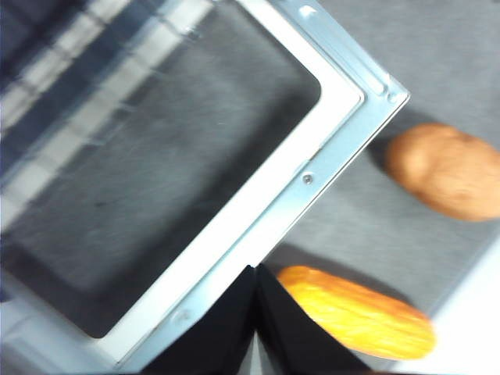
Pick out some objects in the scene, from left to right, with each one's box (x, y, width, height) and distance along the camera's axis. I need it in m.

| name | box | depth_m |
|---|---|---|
| white metal frame | [71, 0, 338, 372] | 0.225 |
| yellow orange toy corn | [278, 266, 157, 93] | 0.242 |

